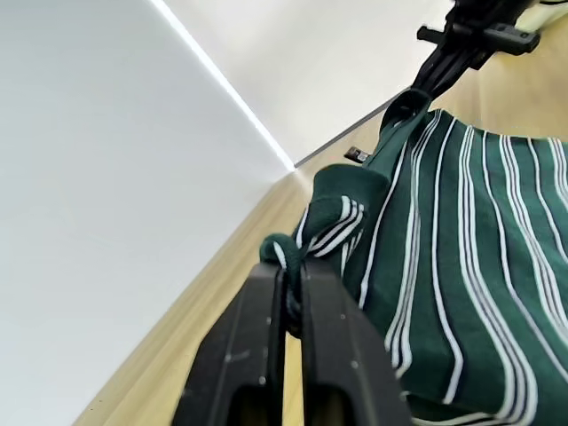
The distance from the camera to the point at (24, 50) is 55.6cm.
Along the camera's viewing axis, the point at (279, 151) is 100.1cm out.
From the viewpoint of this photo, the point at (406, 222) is 15.6cm away.
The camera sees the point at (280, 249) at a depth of 9.0cm.
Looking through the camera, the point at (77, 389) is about 53.5cm away.
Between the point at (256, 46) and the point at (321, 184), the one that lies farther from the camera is the point at (256, 46).
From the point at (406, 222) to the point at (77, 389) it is 69.8cm.
